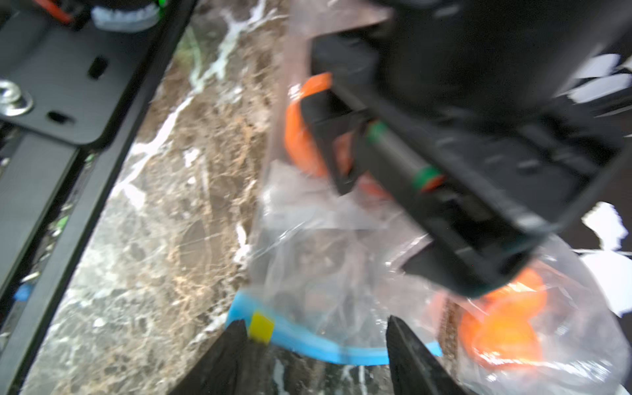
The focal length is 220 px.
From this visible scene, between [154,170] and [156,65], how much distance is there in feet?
0.230

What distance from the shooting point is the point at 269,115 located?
195mm

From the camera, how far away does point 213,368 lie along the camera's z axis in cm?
6.7

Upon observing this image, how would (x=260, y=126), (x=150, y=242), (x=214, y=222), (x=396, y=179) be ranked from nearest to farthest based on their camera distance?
(x=396, y=179), (x=150, y=242), (x=214, y=222), (x=260, y=126)

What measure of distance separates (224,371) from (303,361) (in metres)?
0.125

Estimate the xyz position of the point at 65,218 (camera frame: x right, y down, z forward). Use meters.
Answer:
(-0.135, 0.008, 0.121)

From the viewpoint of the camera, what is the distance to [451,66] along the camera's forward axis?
0.054 m

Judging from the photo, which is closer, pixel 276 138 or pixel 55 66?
pixel 55 66

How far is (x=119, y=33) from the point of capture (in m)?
0.138

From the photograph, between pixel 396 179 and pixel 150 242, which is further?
pixel 150 242

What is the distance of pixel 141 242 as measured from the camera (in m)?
0.135

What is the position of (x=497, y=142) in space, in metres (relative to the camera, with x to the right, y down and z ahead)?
(0.054, -0.017, 0.065)

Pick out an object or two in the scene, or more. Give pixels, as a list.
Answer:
- yellow slider (261, 327)
- blue zip strip (307, 340)

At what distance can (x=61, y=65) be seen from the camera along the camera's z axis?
0.122m

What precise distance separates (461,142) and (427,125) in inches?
0.41

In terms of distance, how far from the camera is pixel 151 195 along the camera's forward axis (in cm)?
14.2

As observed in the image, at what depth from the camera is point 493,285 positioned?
0.217 ft

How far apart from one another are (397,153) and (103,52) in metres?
0.179
